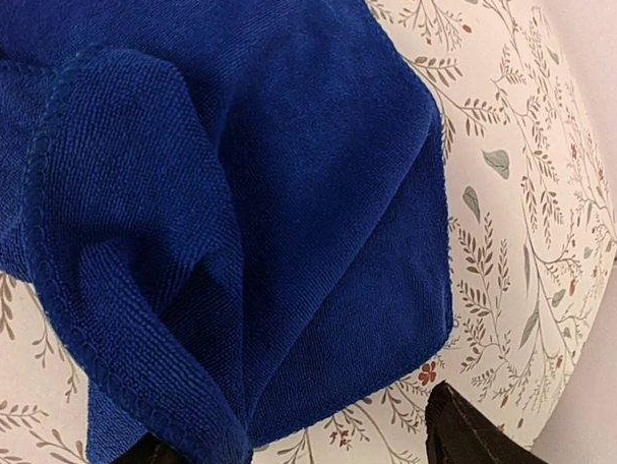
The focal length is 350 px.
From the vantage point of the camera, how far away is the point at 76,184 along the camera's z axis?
0.068 m

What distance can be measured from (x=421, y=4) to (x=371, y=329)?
17.7cm

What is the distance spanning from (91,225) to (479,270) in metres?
0.191

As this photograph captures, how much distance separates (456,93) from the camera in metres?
0.173

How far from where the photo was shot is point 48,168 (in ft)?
0.204

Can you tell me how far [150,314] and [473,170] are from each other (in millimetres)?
177

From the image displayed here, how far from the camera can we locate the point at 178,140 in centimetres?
8.4

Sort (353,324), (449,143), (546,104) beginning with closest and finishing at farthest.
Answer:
(353,324), (449,143), (546,104)

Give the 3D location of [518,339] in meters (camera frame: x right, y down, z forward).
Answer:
(0.154, 0.080, 0.214)

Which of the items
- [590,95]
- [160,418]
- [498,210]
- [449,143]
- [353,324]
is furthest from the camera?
[590,95]

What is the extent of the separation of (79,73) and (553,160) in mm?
303

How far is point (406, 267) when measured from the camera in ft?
0.511

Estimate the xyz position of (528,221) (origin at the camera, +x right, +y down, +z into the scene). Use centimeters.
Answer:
(15.4, -0.7, 20.9)

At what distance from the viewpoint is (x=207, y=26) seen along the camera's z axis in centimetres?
11.0

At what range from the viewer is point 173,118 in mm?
82

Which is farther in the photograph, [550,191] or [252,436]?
[550,191]

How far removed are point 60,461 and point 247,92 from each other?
166 mm

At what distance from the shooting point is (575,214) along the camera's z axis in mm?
252

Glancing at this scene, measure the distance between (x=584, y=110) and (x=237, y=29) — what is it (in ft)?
1.183

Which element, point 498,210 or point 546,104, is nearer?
point 498,210

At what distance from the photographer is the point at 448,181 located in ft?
0.559

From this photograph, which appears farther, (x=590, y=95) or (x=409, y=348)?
(x=590, y=95)

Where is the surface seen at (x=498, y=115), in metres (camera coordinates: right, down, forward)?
(0.122, -0.075, 0.191)
